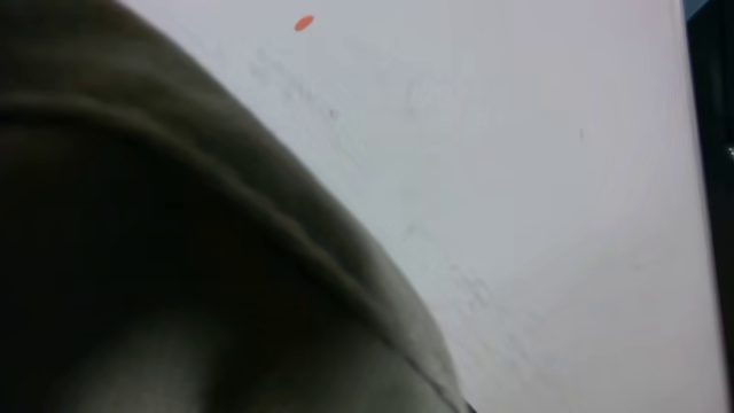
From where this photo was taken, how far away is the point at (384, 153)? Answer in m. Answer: Approximately 0.28 m.
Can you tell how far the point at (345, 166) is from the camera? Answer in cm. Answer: The point at (345, 166) sits about 29 cm away.
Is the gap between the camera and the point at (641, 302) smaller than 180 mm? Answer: No.
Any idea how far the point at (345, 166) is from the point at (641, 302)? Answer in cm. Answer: Roughly 39 cm in a straight line.
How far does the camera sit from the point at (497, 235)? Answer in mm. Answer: Around 343 mm.
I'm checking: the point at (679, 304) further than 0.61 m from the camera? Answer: No.
